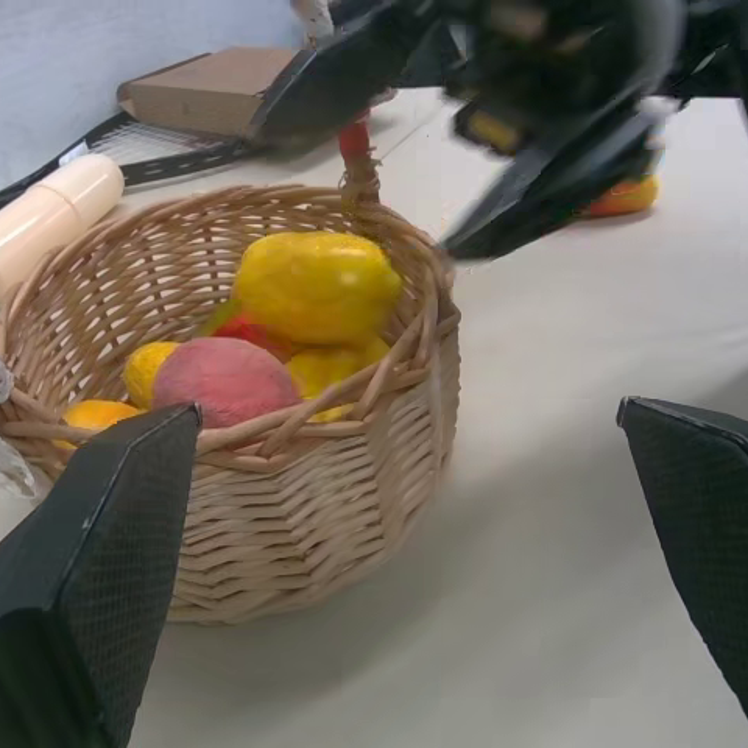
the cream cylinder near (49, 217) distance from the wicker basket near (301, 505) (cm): 42.6
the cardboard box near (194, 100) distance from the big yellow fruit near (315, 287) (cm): 54.2
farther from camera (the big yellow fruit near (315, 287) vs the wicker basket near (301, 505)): big yellow fruit
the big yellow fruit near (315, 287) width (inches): 2.1
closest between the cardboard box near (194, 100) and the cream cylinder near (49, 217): cream cylinder
